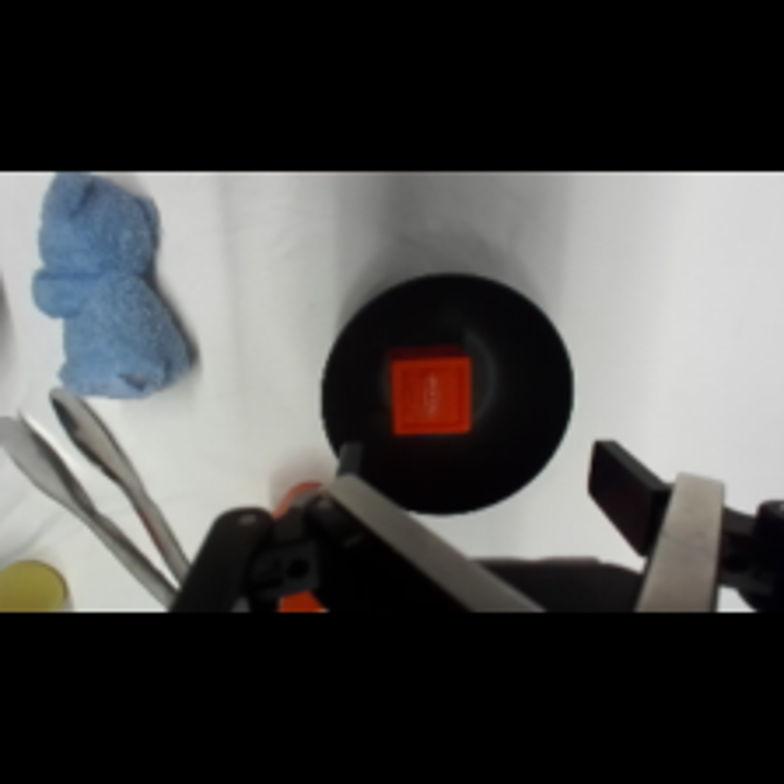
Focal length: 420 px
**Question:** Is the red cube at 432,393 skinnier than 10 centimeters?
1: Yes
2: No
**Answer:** 1

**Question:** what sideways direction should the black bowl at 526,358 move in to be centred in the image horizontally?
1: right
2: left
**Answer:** 2

